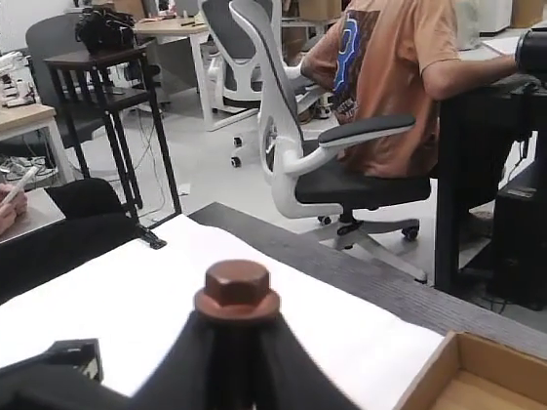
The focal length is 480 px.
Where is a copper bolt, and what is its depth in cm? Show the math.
Pixel: (238, 293)
Opposite edges: (201, 290), (272, 290)
Size in pixels = 272 - 201 = 71 px
True size: about 1.7 cm
Distance from the camera = focal length * true size / size in pixels = 480 * 1.7 / 71 = 11.5 cm
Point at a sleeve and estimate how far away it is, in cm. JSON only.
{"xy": [435, 15], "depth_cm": 122.1}
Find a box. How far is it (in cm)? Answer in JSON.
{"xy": [474, 409], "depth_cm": 40.3}
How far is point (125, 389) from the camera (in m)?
0.482
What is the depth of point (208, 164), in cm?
309.5
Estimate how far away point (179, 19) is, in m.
4.222
